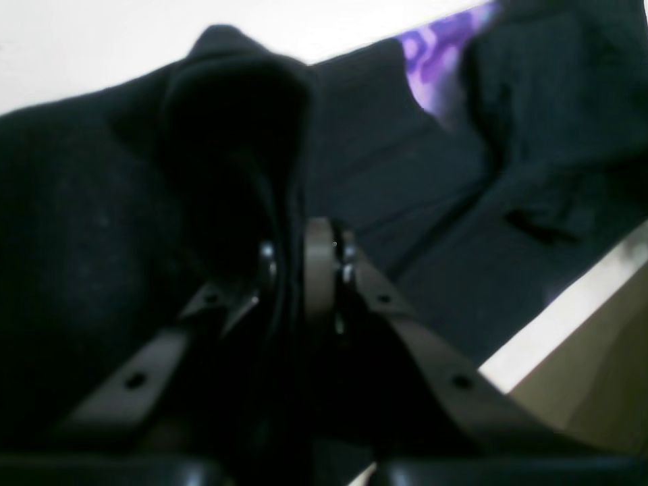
Query: Depth of point x=140, y=150 from the viewer?
a. 22cm b. 13cm
Result: b. 13cm
Query: Can you measure point x=364, y=79 to point x=455, y=285?
a. 17cm b. 12cm
Result: b. 12cm
Query: I need to know which is nearer the camera, point x=275, y=43 or point x=598, y=121.
a. point x=275, y=43 b. point x=598, y=121
Result: a. point x=275, y=43
Query: Looking at this photo, what's the depth of point x=501, y=34?
a. 241cm b. 51cm c. 111cm d. 24cm
Result: d. 24cm
Query: Distance of point x=364, y=79 from the lens?
a. 10cm b. 5cm c. 19cm d. 3cm
Result: c. 19cm
Query: Compute the depth of point x=33, y=84 in camera coordinates.
a. 19cm b. 13cm c. 6cm d. 9cm
Result: b. 13cm
Query: Is point x=455, y=285 less than 8cm out from the lens?
a. Yes b. No
Result: b. No
